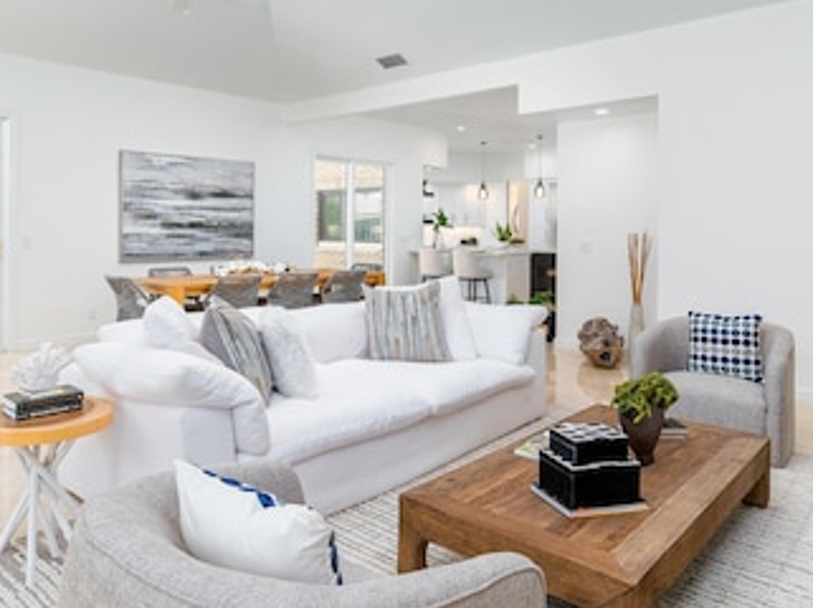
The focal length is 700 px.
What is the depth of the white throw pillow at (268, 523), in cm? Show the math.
Edge pixels: (177, 508), (340, 562)
Physical size: about 30.6 cm
Apparent size = sqrt((340 - 177)^2 + (562 - 508)^2) = 172 px
Depth = focal length * physical size / apparent size = 700 * 30.6 / 172 = 124.5 cm
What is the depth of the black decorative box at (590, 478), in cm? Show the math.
Edge pixels: (535, 485), (644, 499)
Physical size: about 35.2 cm
Apparent size = sqrt((644 - 535)^2 + (499 - 485)^2) = 110 px
Depth = focal length * physical size / apparent size = 700 * 35.2 / 110 = 224.0 cm
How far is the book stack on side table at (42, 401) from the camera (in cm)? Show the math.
Edge pixels: (0, 408), (84, 397)
Physical size: about 30.9 cm
Apparent size = sqrt((84 - 0)^2 + (408 - 397)^2) = 85 px
Depth = focal length * physical size / apparent size = 700 * 30.9 / 85 = 254.5 cm
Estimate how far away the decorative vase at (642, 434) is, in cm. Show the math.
Edge pixels: (647, 413), (647, 466)
Physical size: about 20.0 cm
Apparent size = 466 - 413 = 53 px
Depth = focal length * physical size / apparent size = 700 * 20.0 / 53 = 264.2 cm
